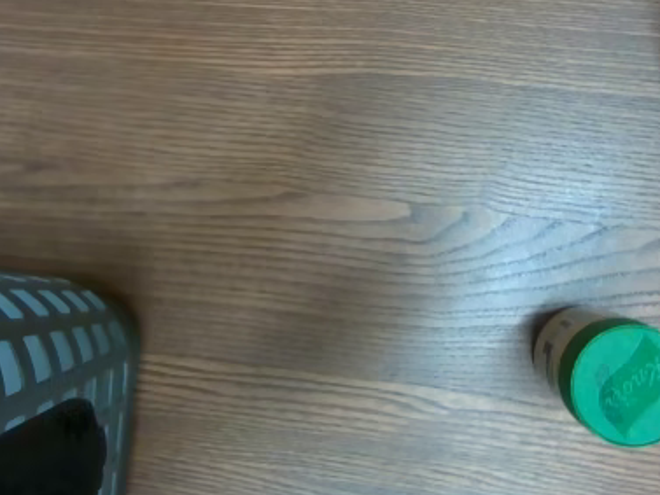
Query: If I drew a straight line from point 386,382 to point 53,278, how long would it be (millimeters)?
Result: Approx. 224mm.
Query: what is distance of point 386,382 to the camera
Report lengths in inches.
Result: Approx. 15.3in.
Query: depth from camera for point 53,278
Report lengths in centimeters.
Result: Approx. 37.5cm.
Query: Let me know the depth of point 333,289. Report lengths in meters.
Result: Approx. 0.392m.
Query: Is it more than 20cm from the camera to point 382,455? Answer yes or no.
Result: Yes.
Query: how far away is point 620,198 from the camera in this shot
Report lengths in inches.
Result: Approx. 14.4in.
